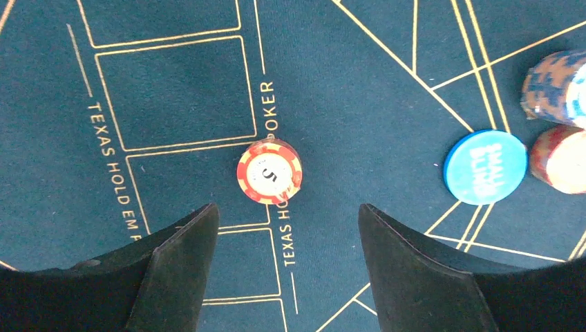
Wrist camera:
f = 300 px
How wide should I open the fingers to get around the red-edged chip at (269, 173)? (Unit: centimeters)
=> 3.9 cm
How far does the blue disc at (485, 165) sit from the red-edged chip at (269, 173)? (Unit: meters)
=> 0.136 m
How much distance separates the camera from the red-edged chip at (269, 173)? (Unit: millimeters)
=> 182 mm
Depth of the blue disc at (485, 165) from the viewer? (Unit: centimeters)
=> 18.7 cm
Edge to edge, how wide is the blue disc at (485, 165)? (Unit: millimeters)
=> 52 mm
